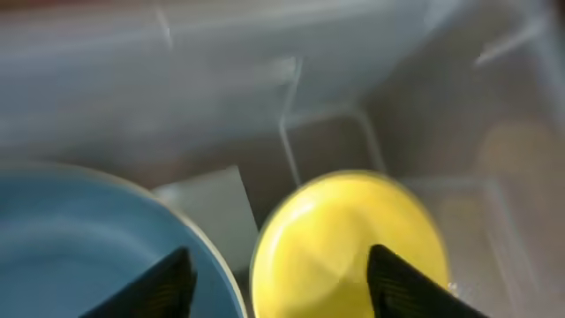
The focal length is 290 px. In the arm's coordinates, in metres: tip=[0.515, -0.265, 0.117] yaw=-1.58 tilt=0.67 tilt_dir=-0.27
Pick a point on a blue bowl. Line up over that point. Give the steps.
Blue bowl: pixel (79, 238)
Going straight down, the gripper lands at: (258, 241)
Gap right in the image ≈ -0.100 m
Gap up in the image ≈ -0.001 m
Image right, in the arm's axes = (cos(yaw), sin(yaw)) = (cos(-1.58), sin(-1.58)) = (-0.009, -1.000)
Image up, in the arm's axes = (-sin(yaw), cos(yaw)) = (1.000, -0.009)
Move = gap right × image right + gap up × image up = -0.100 × (-0.009, -1.000) + (-0.001) × (1.000, -0.009) = (0.000, 0.100) m
Goal = tip + move = (0.515, -0.265) + (0.000, 0.100) = (0.515, -0.165) m
Length of the move = √(0.000² + 0.100²) = 0.100 m
Lined up already (within 0.02 m)? 0.100 ≥ 0.02, so no
